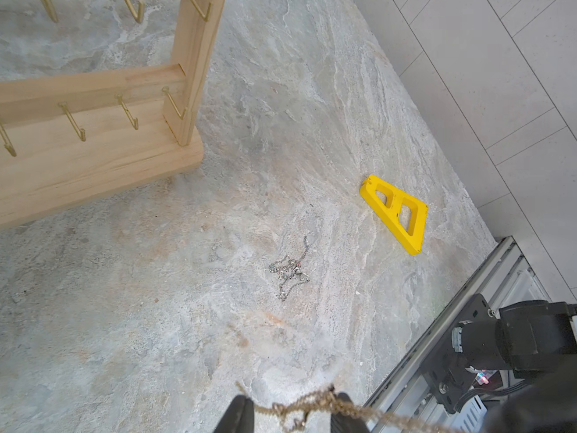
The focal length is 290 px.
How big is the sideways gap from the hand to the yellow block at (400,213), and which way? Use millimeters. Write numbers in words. one hundred seventy-three millimetres right
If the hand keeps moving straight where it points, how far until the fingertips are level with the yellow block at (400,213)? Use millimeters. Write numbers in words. three hundred seventy-six millimetres
